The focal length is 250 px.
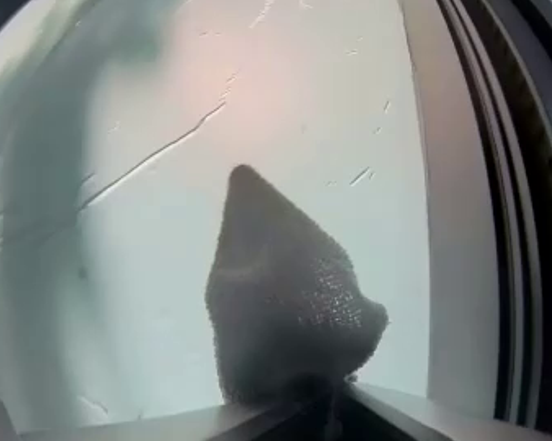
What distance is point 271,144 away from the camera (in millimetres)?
158

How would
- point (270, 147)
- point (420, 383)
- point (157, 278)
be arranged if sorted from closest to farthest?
point (420, 383)
point (157, 278)
point (270, 147)

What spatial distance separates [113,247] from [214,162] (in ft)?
0.259

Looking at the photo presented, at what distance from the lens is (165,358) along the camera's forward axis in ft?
0.389

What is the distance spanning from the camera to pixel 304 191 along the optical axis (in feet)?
0.475

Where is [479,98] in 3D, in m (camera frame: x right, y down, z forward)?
(0.101, -0.070, 0.099)

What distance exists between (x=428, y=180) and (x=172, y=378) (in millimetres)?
190

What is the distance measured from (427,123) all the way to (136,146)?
200 mm

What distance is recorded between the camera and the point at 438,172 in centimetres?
13.0

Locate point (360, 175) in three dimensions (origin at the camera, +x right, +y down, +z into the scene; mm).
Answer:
(50, -29, 146)

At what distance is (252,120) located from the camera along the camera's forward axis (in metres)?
0.166

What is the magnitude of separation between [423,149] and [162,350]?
20.2 centimetres

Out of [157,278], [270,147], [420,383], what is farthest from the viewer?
[270,147]

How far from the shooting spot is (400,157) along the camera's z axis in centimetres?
14.9

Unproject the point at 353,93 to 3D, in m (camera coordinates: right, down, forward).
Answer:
(0.053, -0.095, 0.171)

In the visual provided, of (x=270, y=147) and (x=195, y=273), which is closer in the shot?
(x=195, y=273)

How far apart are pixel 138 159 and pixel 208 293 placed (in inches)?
3.99

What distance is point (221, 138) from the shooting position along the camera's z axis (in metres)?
0.163

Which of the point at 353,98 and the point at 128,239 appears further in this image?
the point at 353,98

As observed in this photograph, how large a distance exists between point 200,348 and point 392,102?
0.206 meters

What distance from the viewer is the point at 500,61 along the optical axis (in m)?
0.088

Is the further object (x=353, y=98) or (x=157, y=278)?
(x=353, y=98)

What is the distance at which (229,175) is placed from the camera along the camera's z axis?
0.152 meters
